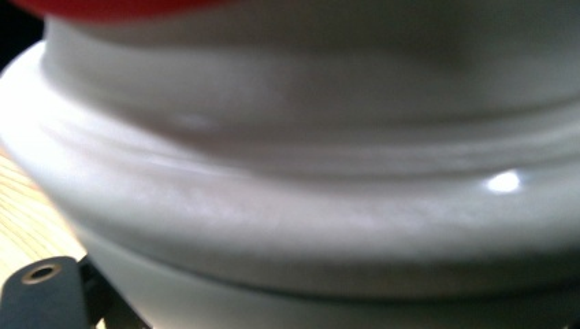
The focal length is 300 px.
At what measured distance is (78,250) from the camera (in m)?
0.184

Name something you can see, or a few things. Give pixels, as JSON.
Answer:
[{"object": "container", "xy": [294, 206]}]

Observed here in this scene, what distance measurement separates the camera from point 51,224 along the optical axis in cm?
20.1
